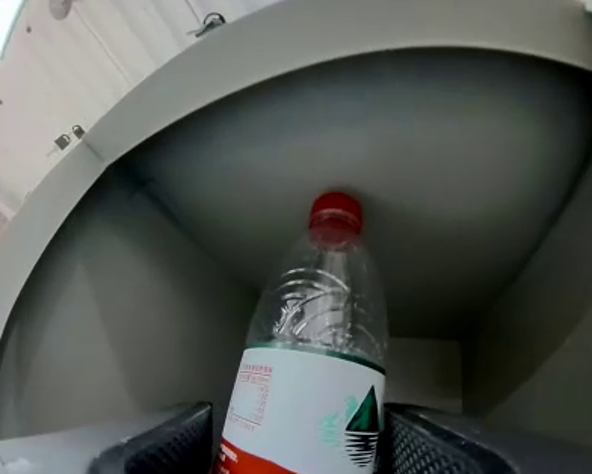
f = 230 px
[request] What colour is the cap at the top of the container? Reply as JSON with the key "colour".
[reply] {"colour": "red"}
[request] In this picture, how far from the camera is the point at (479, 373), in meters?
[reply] 0.202
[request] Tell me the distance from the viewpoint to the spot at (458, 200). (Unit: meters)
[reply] 0.130
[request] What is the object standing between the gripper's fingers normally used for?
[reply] Holding drinking water
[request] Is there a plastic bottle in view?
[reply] Yes, a plastic bottle is in view.
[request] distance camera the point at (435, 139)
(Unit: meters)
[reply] 0.108
